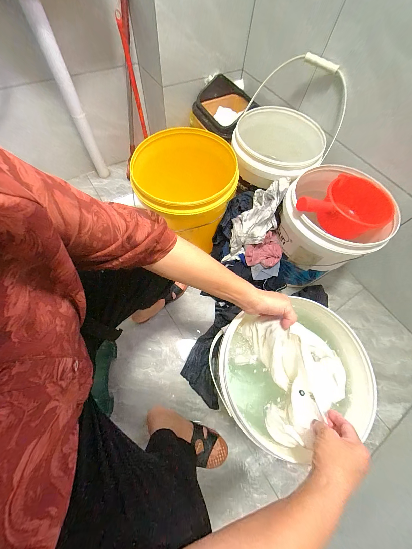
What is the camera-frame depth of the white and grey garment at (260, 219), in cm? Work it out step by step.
Edge pixels: (289, 179), (222, 261)
True span parallel to the image plane ~ 33.8 cm
Span in pixels = sqrt((289 - 222)**2 + (261 - 179)**2) = 106 px
Focal length ~ 200 px
Distance from the camera = focal length * true span / span in pixels = 200 * 33.8 / 106 = 63.8 cm
